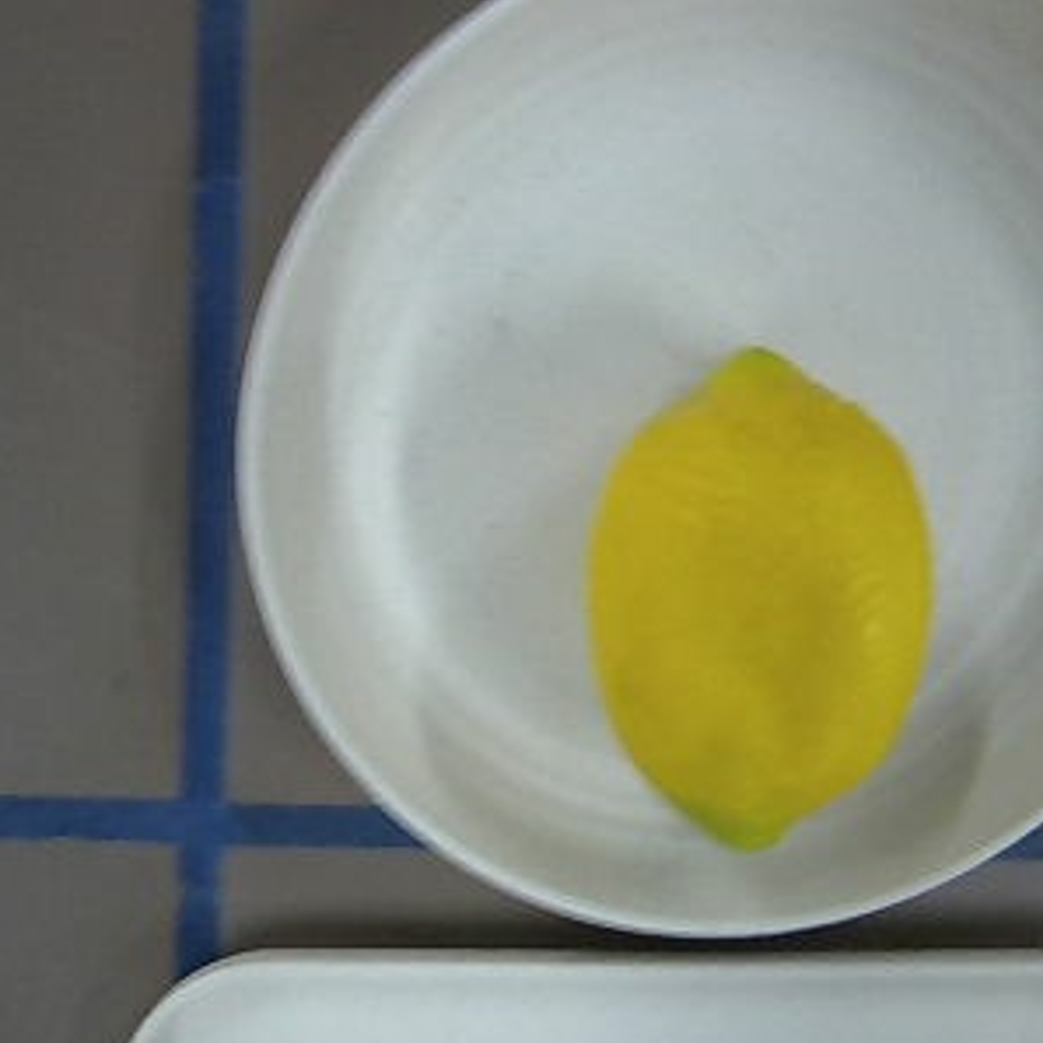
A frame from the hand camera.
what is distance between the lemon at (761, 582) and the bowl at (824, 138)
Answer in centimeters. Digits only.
9.8
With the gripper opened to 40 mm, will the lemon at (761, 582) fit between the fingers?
No.
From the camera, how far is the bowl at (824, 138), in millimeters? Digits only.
324
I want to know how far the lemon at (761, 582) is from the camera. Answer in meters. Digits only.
0.289
